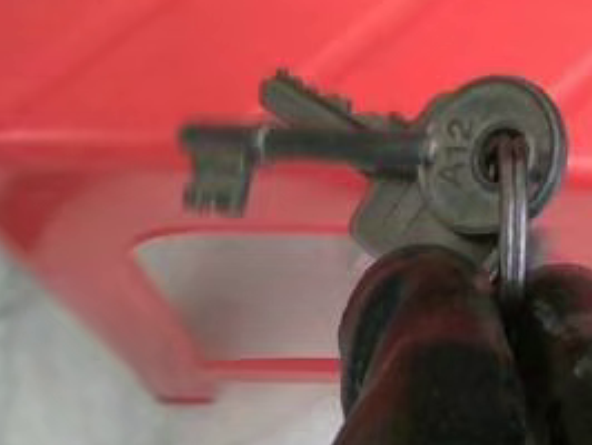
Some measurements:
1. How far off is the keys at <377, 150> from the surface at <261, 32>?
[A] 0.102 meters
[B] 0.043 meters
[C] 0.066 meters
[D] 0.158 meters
[D] 0.158 meters
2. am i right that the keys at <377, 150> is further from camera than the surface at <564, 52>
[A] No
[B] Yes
[A] No
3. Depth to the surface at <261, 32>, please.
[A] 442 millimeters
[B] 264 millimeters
[B] 264 millimeters
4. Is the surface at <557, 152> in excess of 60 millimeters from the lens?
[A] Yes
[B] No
[A] Yes
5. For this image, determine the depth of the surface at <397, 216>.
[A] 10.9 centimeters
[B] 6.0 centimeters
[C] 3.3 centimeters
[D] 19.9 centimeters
[A] 10.9 centimeters
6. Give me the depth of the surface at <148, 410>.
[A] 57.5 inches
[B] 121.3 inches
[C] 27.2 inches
[C] 27.2 inches
